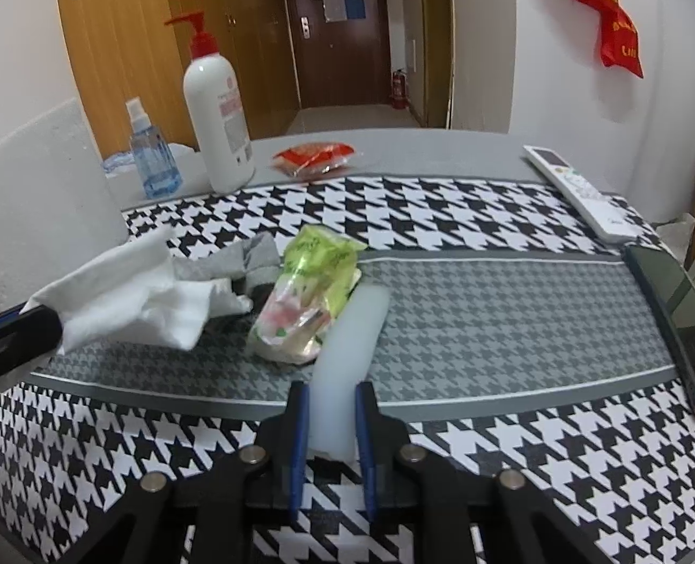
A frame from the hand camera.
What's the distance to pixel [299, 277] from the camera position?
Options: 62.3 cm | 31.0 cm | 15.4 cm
15.4 cm
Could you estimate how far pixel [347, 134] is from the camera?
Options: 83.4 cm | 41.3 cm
41.3 cm
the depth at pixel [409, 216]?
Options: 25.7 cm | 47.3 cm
25.7 cm
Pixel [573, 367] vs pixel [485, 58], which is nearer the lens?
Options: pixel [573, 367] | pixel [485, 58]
pixel [573, 367]
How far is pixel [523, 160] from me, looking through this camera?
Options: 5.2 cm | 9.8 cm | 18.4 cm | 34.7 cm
34.7 cm
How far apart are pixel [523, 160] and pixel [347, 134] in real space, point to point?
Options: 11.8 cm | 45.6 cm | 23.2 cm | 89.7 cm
23.2 cm
